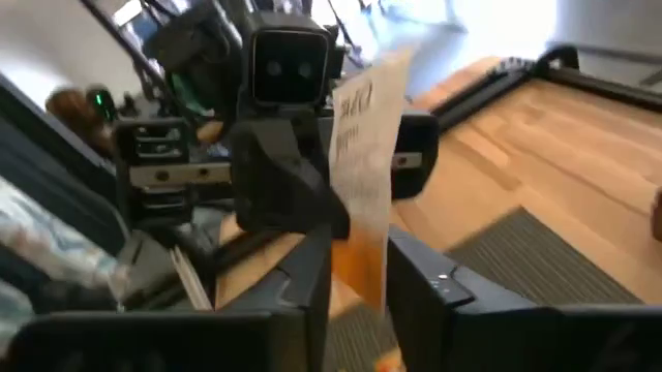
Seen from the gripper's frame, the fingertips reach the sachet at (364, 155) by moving 1 millimetre to the right, 26 millimetres up and 9 millimetres forward.
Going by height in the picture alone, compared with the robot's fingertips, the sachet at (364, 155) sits higher.
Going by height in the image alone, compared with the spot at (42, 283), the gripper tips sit higher.
